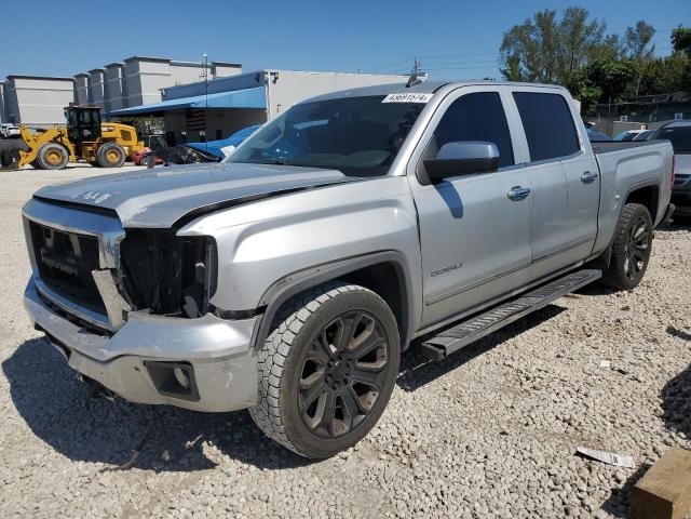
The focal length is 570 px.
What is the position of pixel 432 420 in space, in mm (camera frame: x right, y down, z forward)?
(507, 936, 3330)

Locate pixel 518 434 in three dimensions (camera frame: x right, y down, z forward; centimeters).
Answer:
(96, 97, 317)

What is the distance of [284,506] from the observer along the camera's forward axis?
8.61ft

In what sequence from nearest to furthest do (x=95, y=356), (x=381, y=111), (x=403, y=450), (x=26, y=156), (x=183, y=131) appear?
(x=95, y=356) → (x=403, y=450) → (x=381, y=111) → (x=26, y=156) → (x=183, y=131)

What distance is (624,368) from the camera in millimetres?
3945

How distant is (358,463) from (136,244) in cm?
155

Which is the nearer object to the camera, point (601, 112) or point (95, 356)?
point (95, 356)

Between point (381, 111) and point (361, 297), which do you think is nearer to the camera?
point (361, 297)

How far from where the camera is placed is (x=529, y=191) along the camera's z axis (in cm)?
388

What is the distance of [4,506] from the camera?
263cm

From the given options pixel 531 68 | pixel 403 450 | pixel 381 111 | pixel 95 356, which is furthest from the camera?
pixel 531 68

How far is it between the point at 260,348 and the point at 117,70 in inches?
3450

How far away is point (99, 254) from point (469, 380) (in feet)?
8.06

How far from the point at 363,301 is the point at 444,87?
5.34 feet

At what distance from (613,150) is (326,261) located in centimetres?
369

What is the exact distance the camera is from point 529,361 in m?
4.09

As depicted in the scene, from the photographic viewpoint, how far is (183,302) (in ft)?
8.13

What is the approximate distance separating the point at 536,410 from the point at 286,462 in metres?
1.52

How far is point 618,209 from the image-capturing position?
16.6ft

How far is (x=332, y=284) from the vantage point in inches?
110

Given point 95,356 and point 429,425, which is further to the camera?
point 429,425

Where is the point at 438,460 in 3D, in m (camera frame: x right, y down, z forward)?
(0.48, 1.04, 2.95)

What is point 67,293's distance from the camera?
2.96 meters
